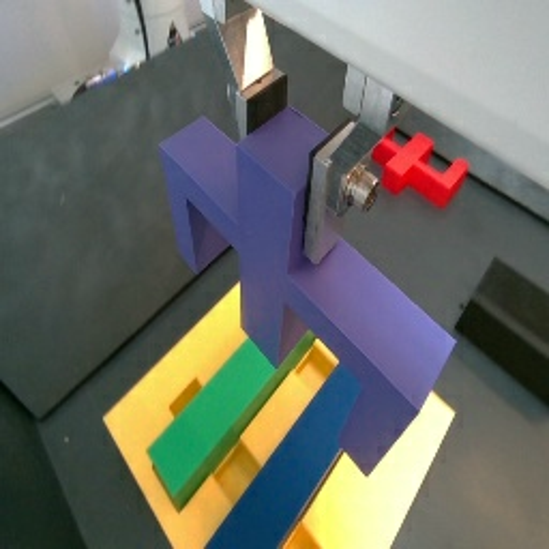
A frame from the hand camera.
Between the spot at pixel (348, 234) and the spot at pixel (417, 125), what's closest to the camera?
the spot at pixel (348, 234)
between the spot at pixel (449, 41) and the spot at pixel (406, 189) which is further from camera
the spot at pixel (406, 189)
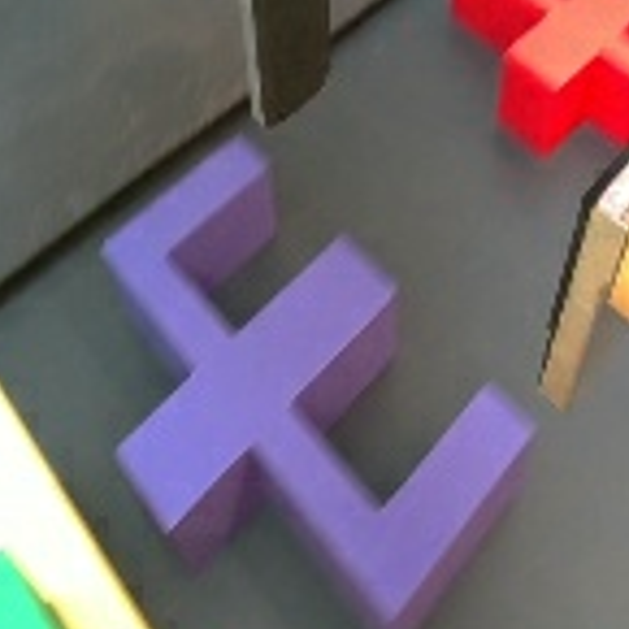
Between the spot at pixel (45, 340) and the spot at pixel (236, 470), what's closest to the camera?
the spot at pixel (236, 470)
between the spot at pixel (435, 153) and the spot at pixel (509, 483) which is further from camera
the spot at pixel (435, 153)
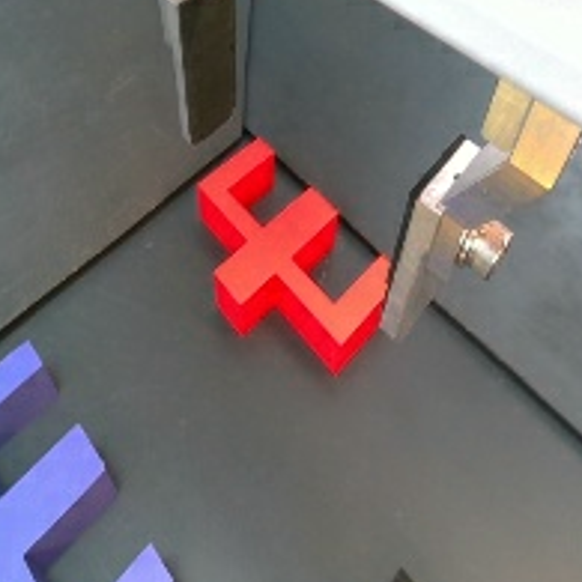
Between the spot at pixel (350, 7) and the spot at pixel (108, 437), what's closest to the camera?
the spot at pixel (108, 437)
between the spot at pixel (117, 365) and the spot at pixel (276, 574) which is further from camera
the spot at pixel (117, 365)
